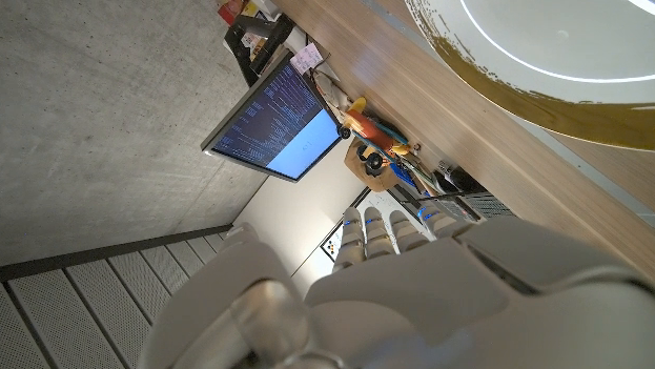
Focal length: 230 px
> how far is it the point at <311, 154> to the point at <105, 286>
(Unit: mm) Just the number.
1354
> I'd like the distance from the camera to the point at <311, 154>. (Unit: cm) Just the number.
113.8
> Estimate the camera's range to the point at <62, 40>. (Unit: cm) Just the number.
76.3
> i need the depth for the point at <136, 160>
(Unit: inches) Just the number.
48.0
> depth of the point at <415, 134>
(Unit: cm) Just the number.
67.8
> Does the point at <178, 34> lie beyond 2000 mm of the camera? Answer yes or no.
no
